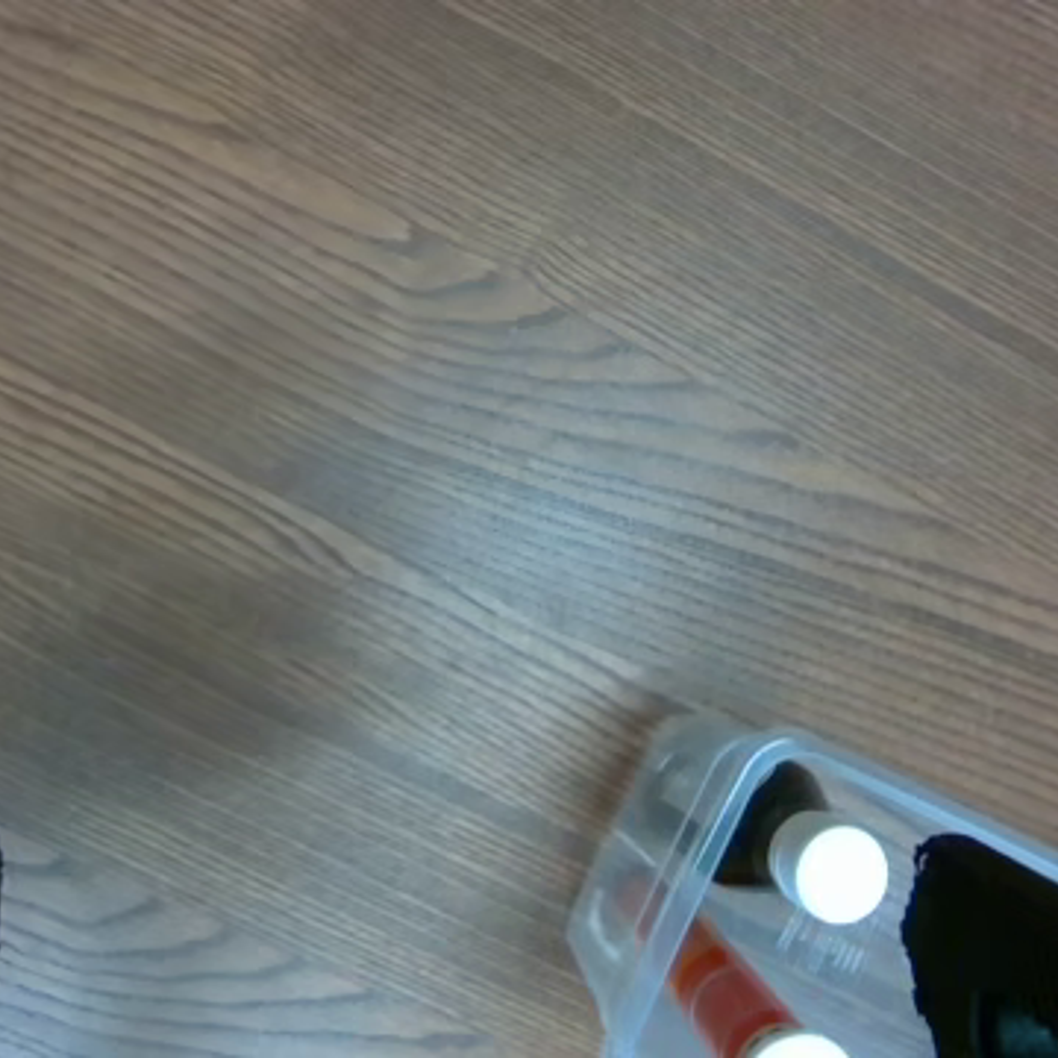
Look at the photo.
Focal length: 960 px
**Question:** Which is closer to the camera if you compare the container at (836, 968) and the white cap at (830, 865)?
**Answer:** The white cap.

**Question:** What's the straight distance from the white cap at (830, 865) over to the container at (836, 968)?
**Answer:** 0.161 meters.

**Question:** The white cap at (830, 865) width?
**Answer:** 0.035 meters.

